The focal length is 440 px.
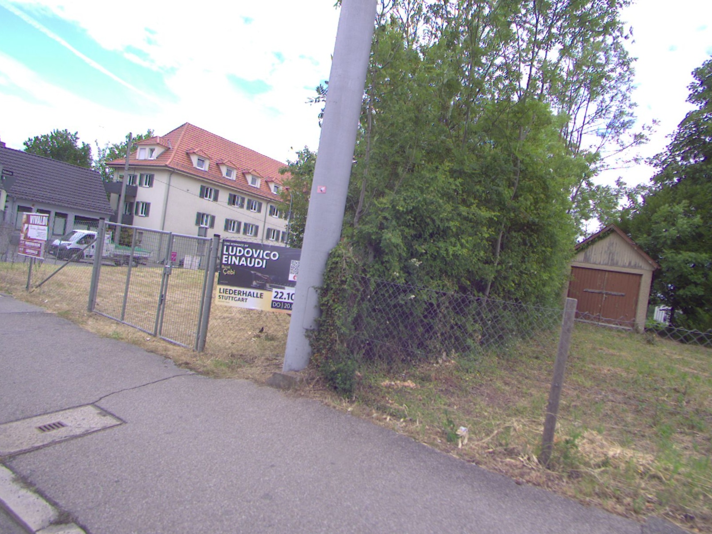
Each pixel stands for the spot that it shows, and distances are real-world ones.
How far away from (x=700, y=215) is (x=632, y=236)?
7.35 feet

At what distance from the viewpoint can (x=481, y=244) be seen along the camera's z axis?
7081mm

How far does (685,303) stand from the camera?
50.0 ft

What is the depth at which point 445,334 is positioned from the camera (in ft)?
23.6

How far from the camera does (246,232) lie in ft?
177

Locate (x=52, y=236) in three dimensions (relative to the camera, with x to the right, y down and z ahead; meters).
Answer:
(-5.82, -0.56, 8.73)

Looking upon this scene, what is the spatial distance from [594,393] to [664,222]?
1299 centimetres

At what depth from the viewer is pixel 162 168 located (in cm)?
4403

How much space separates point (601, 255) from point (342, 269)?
15.4m

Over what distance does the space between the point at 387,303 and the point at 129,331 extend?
4.09m

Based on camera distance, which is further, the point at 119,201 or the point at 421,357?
the point at 119,201

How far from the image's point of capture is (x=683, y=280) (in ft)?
49.4

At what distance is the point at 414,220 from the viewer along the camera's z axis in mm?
5812

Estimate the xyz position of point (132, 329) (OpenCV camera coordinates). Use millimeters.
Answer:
(-3545, 959, 7145)

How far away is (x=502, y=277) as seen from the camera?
26.0 feet

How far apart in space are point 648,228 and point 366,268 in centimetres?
1554

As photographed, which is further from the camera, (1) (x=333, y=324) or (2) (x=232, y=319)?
(2) (x=232, y=319)

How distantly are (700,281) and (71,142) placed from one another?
5254 cm

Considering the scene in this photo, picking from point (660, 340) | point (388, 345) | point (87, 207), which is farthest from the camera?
point (87, 207)

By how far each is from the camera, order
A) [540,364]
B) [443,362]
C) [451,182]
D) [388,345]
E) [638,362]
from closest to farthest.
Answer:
1. [388,345]
2. [451,182]
3. [443,362]
4. [540,364]
5. [638,362]

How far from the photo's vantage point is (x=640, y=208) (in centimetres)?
1799

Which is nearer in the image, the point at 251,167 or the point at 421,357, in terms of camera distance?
the point at 421,357

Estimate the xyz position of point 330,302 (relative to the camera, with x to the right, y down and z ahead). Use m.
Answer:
(-0.26, 0.36, 4.60)
